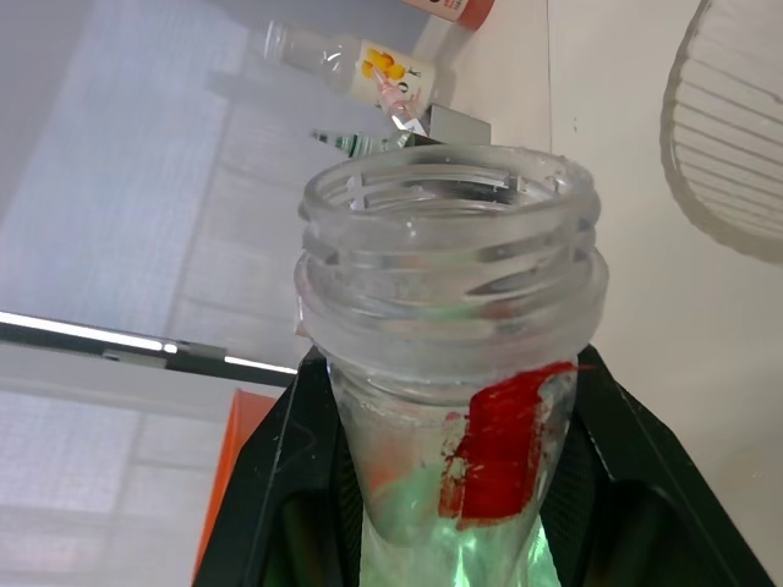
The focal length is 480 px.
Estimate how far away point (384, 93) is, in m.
0.413
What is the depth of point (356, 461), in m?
0.066
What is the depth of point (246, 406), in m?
0.370
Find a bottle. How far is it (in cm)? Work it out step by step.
Pixel: (344, 60)
Edge pixels: (267, 36), (443, 98)
Size in the image = sqrt((443 - 267)^2 + (98 - 36)^2) = 187 px
Physical size ≈ 18.8 cm
Distance from the camera = focal length * physical size / size in the image = 480 * 18.8 / 187 = 48.3 cm
